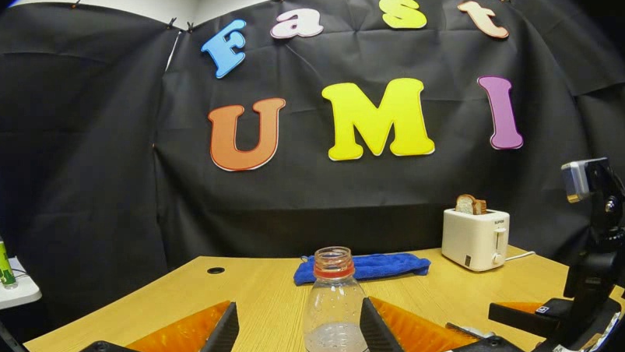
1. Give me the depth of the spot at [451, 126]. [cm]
70.2
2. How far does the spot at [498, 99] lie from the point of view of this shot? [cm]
64.8
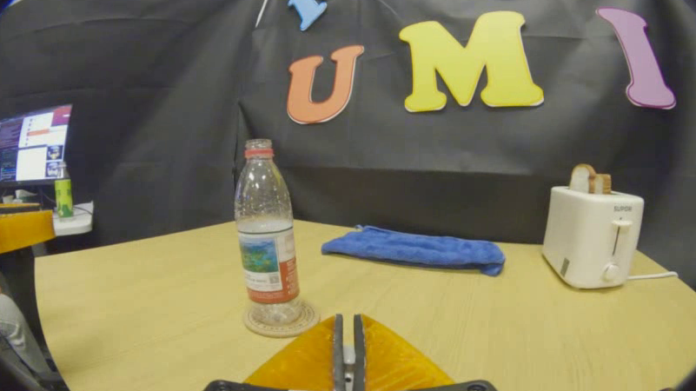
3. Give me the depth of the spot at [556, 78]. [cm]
42.1
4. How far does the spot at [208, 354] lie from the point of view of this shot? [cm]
20.5
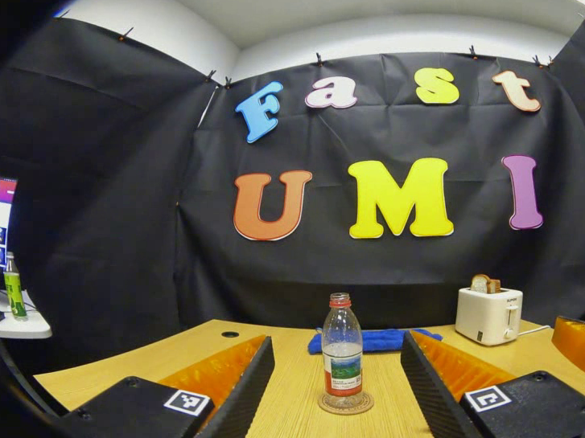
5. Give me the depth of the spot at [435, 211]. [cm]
71.2
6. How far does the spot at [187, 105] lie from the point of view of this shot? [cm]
110.3
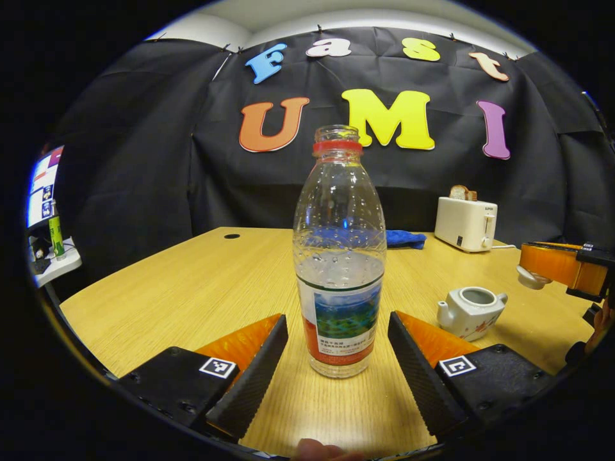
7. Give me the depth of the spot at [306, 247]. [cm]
11.4
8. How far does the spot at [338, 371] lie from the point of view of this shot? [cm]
13.4
